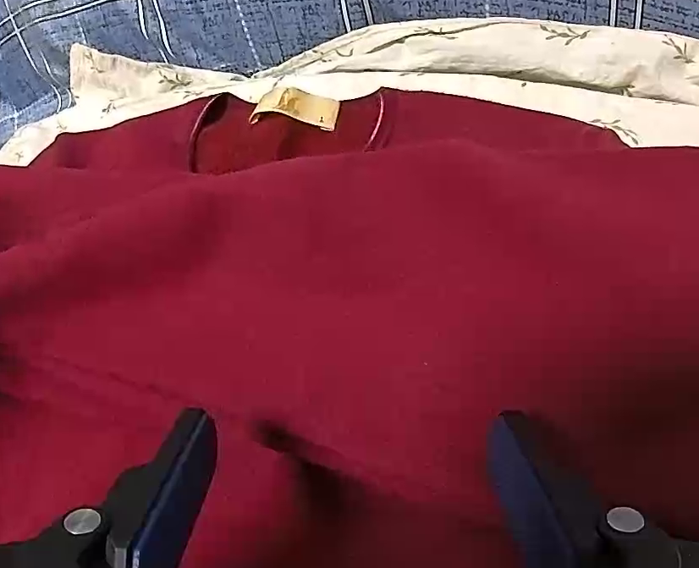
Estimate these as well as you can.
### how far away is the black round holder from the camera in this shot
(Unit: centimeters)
not in view

